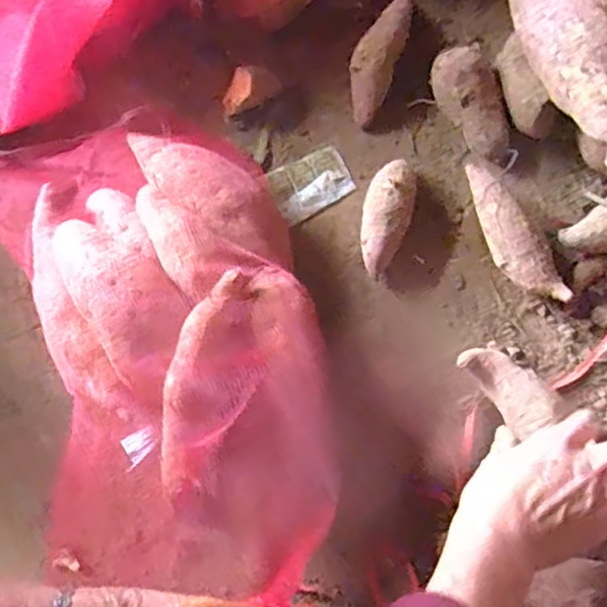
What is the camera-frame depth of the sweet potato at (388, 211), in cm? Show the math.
Opposite edges: (400, 158), (371, 278)
Real size across the view ~ 9.9 cm
Apparent size = sqrt((400 - 371)**2 + (278 - 158)**2) = 123 px
Focal length ~ 610 px
Distance = focal length * real size / apparent size = 610 * 9.9 / 123 = 49.1 cm
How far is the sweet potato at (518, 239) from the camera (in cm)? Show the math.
Opposite edges: (473, 157), (542, 295)
Real size across the view ~ 12.2 cm
Apparent size = sqrt((542 - 473)**2 + (295 - 157)**2) = 154 px
Distance = focal length * real size / apparent size = 610 * 12.2 / 154 = 48.3 cm
